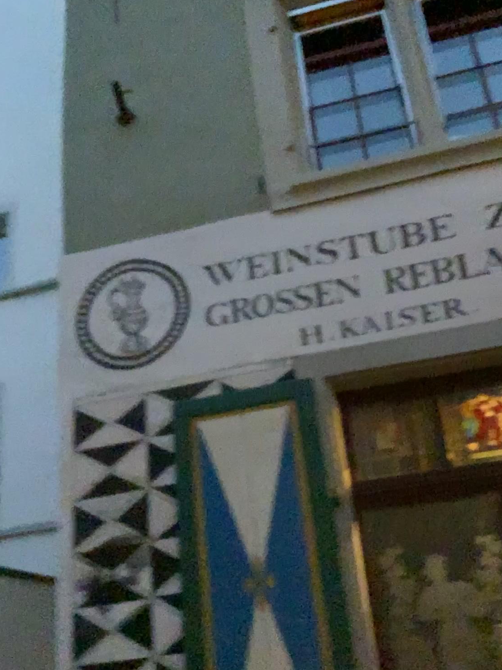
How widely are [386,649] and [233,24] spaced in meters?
3.92

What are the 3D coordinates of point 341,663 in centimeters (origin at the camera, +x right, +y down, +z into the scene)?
(39, 142, 312)

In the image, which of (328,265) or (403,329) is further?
(328,265)

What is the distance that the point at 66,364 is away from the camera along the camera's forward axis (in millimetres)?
4206

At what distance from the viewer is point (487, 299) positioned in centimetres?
366

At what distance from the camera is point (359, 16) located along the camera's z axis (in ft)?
15.6

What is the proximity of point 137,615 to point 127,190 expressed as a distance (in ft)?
8.29

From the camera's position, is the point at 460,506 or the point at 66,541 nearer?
the point at 460,506

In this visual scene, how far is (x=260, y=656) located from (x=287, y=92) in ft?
10.7

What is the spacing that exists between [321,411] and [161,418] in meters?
0.87

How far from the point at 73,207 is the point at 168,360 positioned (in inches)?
52.9

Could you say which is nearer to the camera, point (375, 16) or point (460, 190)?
point (460, 190)

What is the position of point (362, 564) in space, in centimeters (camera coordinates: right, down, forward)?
(52, 107, 335)

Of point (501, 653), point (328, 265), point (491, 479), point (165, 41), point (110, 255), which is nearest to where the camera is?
point (501, 653)

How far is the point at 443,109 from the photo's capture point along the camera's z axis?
4.30 metres

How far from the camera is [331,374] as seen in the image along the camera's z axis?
12.2 feet

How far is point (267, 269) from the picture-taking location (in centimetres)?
410

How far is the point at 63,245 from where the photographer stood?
182 inches

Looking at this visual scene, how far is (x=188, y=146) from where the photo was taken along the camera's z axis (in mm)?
4619

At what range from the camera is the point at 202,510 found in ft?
11.6

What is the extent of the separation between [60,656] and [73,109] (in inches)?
135

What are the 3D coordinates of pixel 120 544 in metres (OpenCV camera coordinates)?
(-0.66, 1.06, 3.69)

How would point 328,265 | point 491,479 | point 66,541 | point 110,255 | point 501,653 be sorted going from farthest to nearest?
point 110,255 > point 328,265 > point 66,541 > point 491,479 > point 501,653
